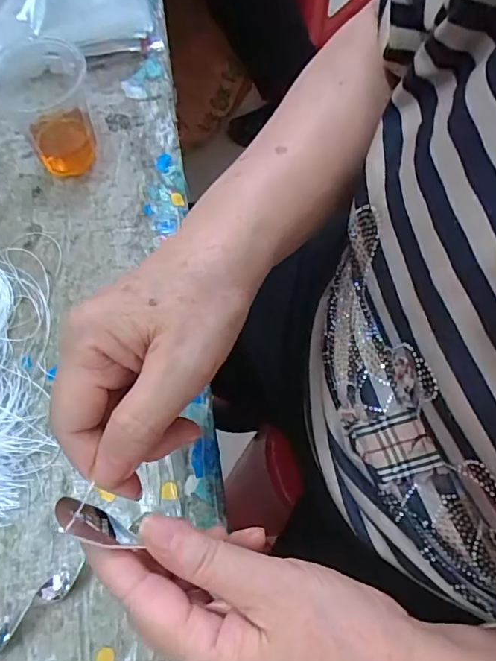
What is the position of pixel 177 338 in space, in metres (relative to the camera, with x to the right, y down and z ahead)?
(-0.027, 0.004, 0.188)

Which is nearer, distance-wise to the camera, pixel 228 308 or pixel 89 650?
pixel 228 308

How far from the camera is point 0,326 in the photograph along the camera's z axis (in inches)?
13.27

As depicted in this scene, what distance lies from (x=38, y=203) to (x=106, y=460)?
0.896 ft

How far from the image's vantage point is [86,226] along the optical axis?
0.382m

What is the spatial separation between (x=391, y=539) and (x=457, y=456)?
3.93 inches

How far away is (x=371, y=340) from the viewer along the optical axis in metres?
0.276

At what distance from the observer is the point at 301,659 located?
0.160m

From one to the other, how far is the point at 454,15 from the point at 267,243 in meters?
0.107

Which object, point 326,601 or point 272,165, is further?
point 272,165

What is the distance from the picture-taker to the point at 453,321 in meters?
0.211

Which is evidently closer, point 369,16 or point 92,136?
point 369,16

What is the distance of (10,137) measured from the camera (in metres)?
0.413

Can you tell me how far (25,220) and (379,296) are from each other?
0.919 ft

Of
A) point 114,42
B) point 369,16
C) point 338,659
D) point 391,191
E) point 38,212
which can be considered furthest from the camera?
point 114,42

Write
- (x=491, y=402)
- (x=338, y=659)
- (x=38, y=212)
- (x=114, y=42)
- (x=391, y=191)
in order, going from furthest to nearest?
(x=114, y=42)
(x=38, y=212)
(x=391, y=191)
(x=491, y=402)
(x=338, y=659)

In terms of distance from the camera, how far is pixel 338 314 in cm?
30.6

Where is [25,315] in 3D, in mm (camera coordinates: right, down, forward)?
(-161, -10, 349)

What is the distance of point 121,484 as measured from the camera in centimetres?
19.6

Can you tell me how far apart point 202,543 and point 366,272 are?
14.9 cm

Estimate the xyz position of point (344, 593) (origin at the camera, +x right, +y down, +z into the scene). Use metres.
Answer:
(0.035, 0.098, 0.178)

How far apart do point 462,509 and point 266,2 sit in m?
1.084

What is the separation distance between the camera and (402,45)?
0.841ft
